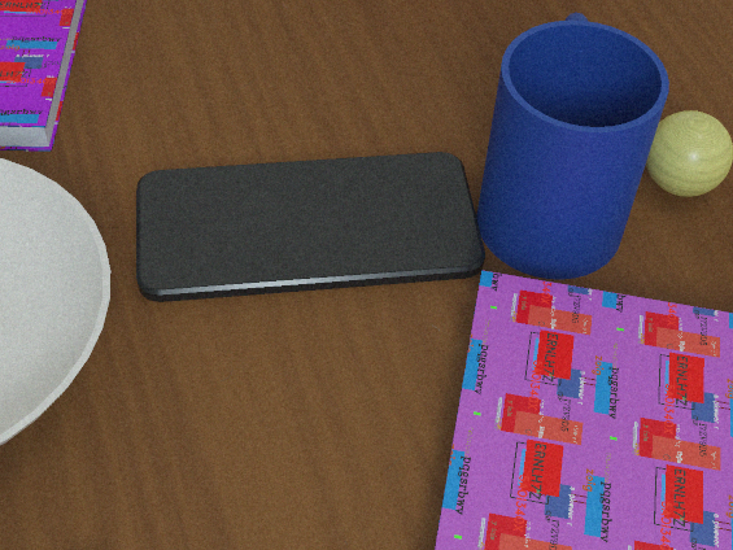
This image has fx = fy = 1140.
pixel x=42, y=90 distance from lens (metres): 0.545
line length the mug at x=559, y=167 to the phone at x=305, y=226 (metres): 0.120
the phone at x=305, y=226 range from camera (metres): 0.508
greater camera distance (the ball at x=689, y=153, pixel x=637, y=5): pixel x=637, y=5
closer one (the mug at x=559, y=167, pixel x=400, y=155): mug at x=559, y=167
